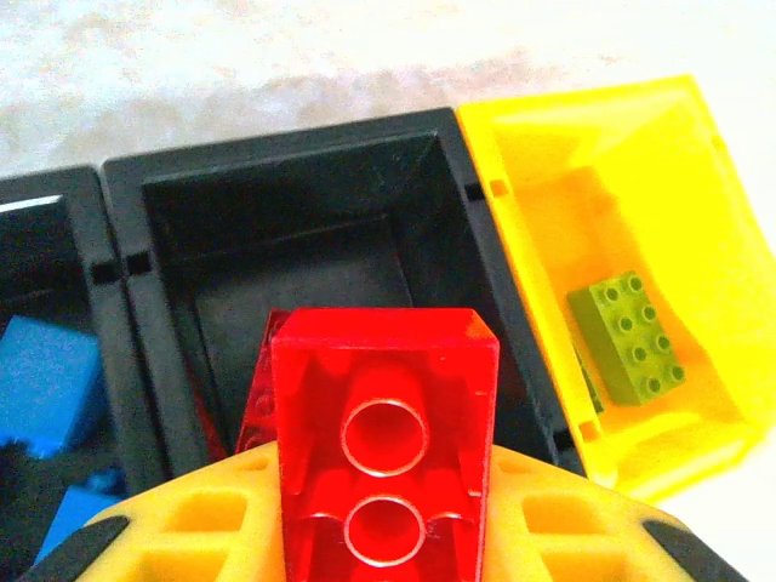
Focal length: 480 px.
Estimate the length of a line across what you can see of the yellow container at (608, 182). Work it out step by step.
True size ~ 17.8 cm
Edges: (580, 93), (716, 469)
Size in the image = sqrt((716 - 580)**2 + (469 - 93)**2) = 400 px
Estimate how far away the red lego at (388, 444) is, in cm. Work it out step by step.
True size ~ 2.9 cm
Edges: (279, 444), (490, 444)
Size in the image = 490 - 279 = 211 px
Depth = focal length * true size / size in the image = 480 * 2.9 / 211 = 6.6 cm
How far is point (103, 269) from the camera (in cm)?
13.6
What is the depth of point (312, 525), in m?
0.07
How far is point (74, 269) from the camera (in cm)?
18.6
